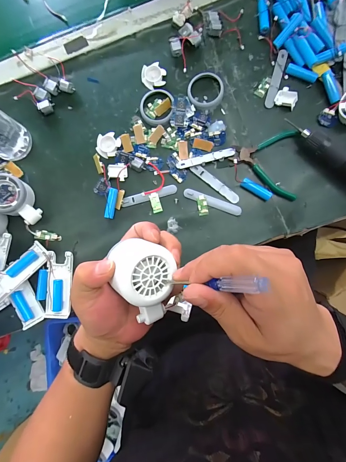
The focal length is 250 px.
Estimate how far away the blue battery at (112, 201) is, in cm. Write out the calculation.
Opposite edges: (113, 188), (108, 219)
Real size across the view ≈ 5.1 cm
Size in pixels = √((113 - 108)² + (219 - 188)²) = 31 px
Depth = focal length · real size / size in pixels = 250 · 5.1 / 31 = 41.1 cm
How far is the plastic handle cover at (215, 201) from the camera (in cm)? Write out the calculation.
Opposite edges: (183, 191), (241, 212)
Real size across the view ≈ 9.9 cm
Size in pixels = √((241 - 183)² + (212 - 191)²) = 62 px
Depth = focal length · real size / size in pixels = 250 · 9.9 / 62 = 39.9 cm
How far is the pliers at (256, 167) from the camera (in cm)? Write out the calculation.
Opposite edges: (290, 130), (290, 201)
Real size across the view ≈ 11.2 cm
Size in pixels = 201 - 130 = 71 px
Depth = focal length · real size / size in pixels = 250 · 11.2 / 71 = 39.4 cm
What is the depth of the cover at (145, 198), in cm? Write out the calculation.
Opposite edges: (121, 203), (177, 188)
Real size across the view ≈ 9.4 cm
Size in pixels = √((177 - 121)² + (203 - 188)²) = 58 px
Depth = focal length · real size / size in pixels = 250 · 9.4 / 58 = 40.5 cm
